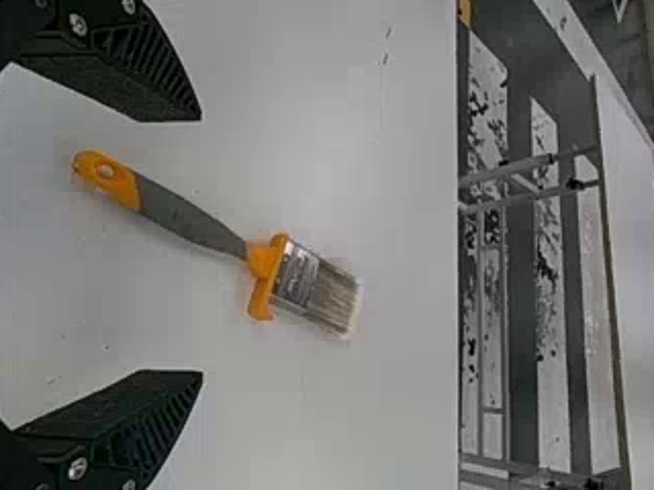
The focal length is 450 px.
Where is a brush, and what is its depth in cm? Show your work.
Location: (303, 284)
Edges: (76, 155), (352, 327)
Apparent size = √((352 - 76)² + (327 - 155)²) = 325 px
True size ≈ 23.0 cm
Depth = focal length · true size / apparent size = 450 · 23.0 / 325 = 31.8 cm
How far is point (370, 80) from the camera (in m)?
0.465
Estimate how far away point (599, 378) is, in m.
2.990
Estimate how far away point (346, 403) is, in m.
0.376
